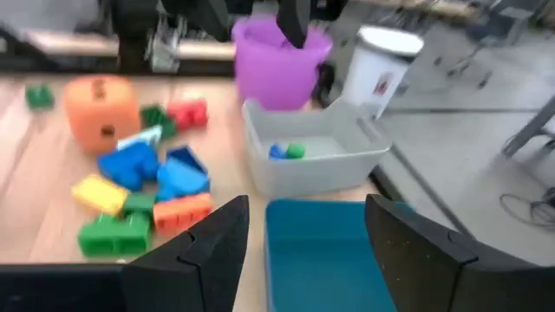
Report the distance the orange brick @ (178, 212) lies ahead of the fingertips along the gripper's heading. Answer in mm.
=> 177
tcp to the green brick @ (110, 237) along the approach axis, how far
Answer in mm.
=> 138
Would lining up on the orange brick @ (178, 212) mean heading right?
=> No.
Looking at the image, does the green brick @ (110, 237) sit to the right of the end effector?
=> No.
Determine, in the wrist camera frame, whether the TCP must shift up or down to point straight at the green brick @ (110, 237).
=> down
